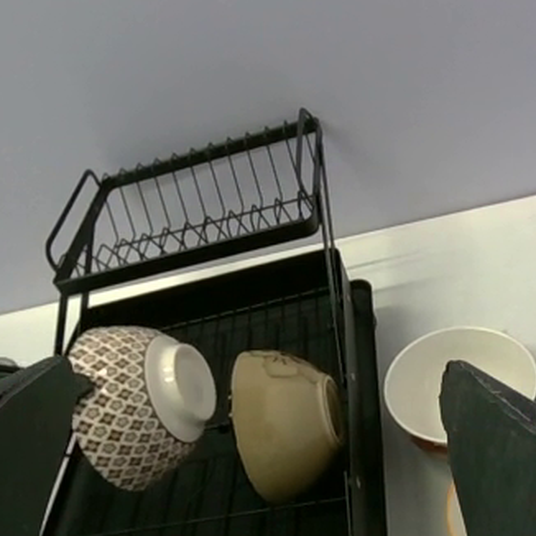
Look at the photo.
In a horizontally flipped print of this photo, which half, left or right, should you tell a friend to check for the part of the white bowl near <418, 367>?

left

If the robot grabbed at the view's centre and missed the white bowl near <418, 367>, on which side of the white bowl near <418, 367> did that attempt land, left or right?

left

